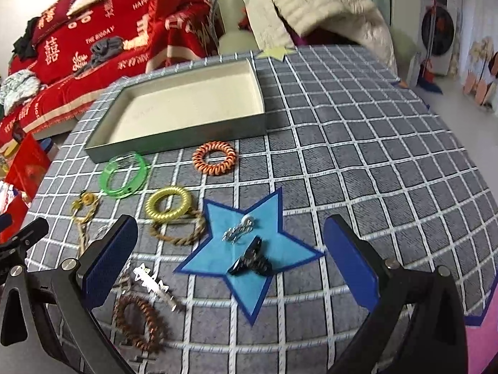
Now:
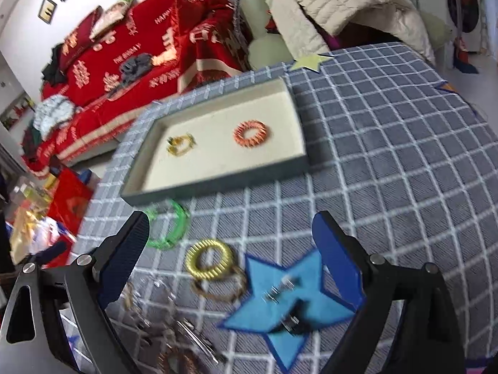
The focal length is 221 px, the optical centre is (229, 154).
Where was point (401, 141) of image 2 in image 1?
[353, 117]
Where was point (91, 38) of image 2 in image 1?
[68, 15]
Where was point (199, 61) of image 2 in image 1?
[169, 47]
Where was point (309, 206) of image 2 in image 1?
[265, 159]
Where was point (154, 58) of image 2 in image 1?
[125, 42]
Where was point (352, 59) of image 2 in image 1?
[315, 55]
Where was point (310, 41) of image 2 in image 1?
[279, 38]
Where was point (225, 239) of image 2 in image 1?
[185, 187]
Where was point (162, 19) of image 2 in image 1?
[140, 5]
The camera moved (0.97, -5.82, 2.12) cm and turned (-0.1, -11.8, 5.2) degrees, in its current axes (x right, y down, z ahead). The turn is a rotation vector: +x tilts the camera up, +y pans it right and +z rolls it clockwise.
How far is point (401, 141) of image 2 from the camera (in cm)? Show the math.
In image 1: (353, 117)
Lens distortion: too large to triangulate
Depth by eye ≈ 22.6 cm
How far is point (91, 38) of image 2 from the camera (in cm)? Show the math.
In image 1: (68, 15)
Lens distortion: too large to triangulate
Depth by eye ≈ 147.0 cm
